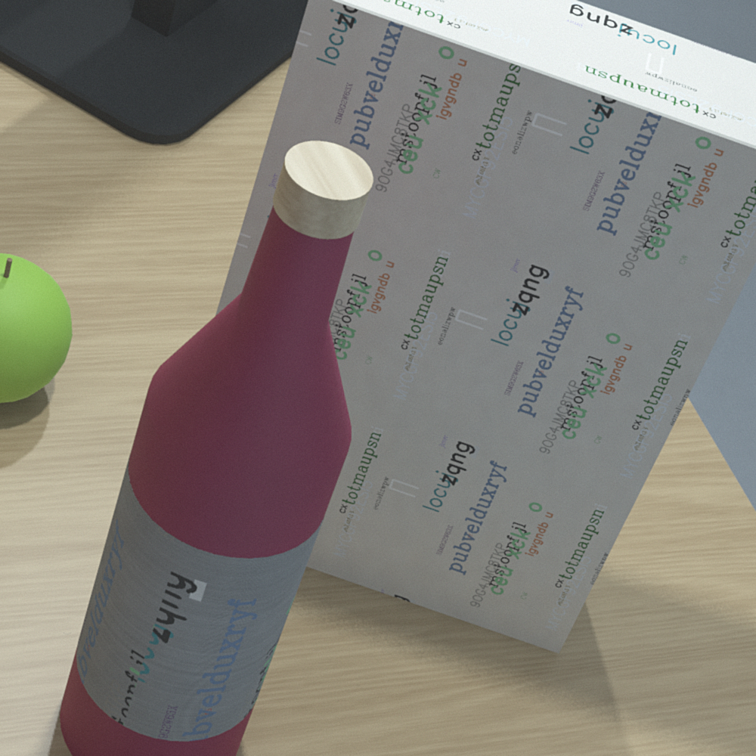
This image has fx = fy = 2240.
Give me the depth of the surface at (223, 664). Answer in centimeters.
Roughly 85.3 centimeters.
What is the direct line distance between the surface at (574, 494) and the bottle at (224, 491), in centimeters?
Roughly 22.2 centimeters.
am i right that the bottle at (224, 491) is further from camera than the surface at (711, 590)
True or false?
False.
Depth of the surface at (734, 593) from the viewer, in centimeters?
Roughly 108.4 centimeters.
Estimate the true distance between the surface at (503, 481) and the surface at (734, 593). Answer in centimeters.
Roughly 17.9 centimeters.
